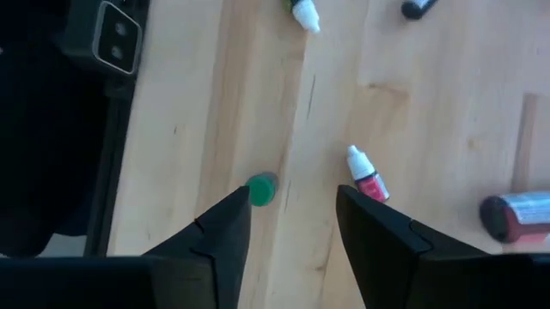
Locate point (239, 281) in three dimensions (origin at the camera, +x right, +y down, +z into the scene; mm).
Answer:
(-10, 40, 85)

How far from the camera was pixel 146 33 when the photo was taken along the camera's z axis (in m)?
0.236

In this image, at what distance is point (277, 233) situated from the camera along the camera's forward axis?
0.734 feet

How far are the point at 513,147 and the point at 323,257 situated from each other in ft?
0.563

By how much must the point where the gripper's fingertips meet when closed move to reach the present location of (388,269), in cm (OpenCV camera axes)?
(1.8, 1.1, -4.0)

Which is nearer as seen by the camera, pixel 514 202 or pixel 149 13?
pixel 514 202

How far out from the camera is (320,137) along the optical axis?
224mm

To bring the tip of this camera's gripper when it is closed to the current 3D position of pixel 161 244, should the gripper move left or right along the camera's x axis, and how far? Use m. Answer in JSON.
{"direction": "left", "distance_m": 0.036}

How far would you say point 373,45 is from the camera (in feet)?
0.736

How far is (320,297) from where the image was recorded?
0.220 m

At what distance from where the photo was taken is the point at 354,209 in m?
0.088

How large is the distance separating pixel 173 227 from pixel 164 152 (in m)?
0.063

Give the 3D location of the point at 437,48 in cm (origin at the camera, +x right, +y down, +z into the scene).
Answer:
(13.2, -8.4, 22.1)

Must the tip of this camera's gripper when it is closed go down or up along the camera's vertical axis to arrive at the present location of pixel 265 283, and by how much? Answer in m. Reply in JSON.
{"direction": "down", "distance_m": 0.087}

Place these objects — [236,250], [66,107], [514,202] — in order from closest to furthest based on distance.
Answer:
[236,250] < [514,202] < [66,107]

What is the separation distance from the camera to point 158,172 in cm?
23.1

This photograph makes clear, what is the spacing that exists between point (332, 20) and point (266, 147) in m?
0.117

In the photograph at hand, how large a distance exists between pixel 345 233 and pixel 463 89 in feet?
0.633

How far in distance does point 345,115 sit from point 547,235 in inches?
6.11

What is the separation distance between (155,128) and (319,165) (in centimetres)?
13.9

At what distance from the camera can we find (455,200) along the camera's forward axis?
0.711 feet

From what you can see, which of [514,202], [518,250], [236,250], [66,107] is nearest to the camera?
[236,250]

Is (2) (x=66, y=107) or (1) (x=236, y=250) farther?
(2) (x=66, y=107)

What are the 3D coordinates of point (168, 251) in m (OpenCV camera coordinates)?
(-0.022, 0.021, 0.059)

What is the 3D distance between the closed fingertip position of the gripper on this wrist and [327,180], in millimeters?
118

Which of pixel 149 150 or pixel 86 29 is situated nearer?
pixel 86 29

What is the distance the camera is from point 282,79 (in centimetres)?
22.7
